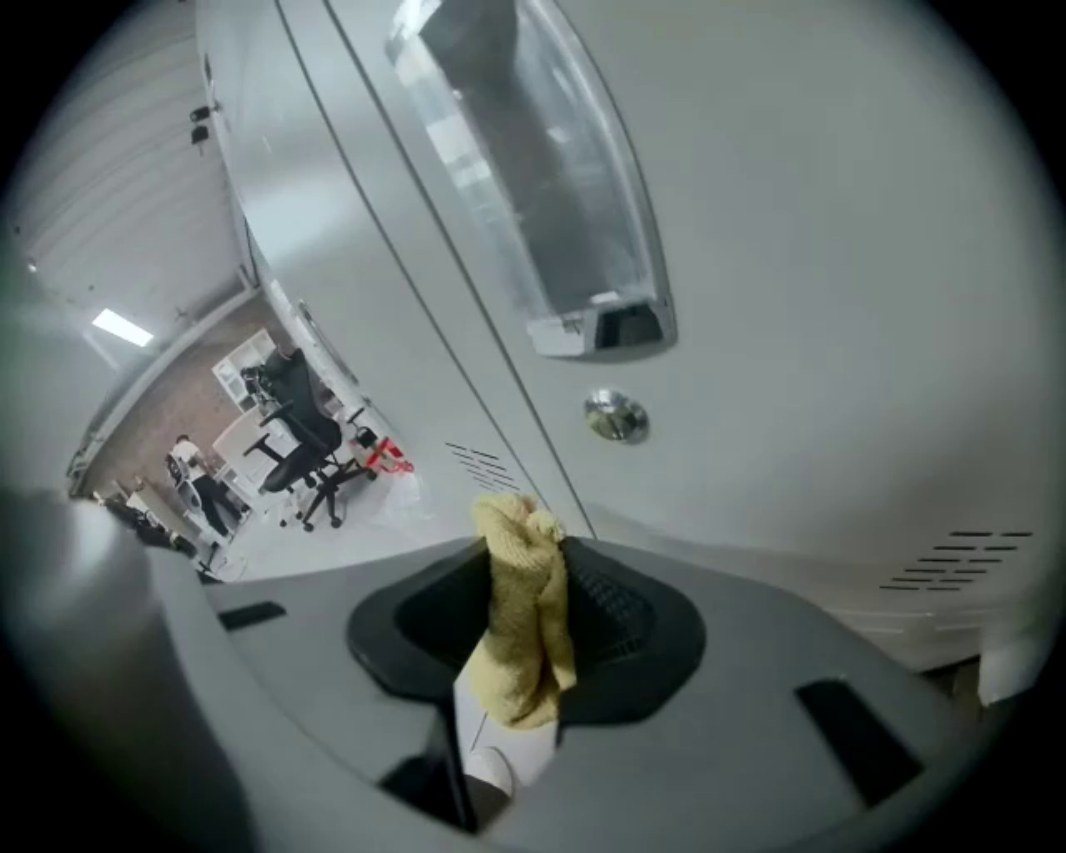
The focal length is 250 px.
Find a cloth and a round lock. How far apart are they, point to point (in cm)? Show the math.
Cloth: at (522, 608), depth: about 8.8 cm
Round lock: at (615, 415), depth: about 8.4 cm
Offset in the image plane: about 8.5 cm
Depth offset = 8.8 - 8.4 = 0.4 cm
Straight-line distance = sqrt(offset in the image plane^2 + depth offset^2) = sqrt(8.5^2 + 0.4^2) = 8.5 cm
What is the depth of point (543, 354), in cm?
8.2
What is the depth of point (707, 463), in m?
0.074
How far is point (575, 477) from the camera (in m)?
0.127
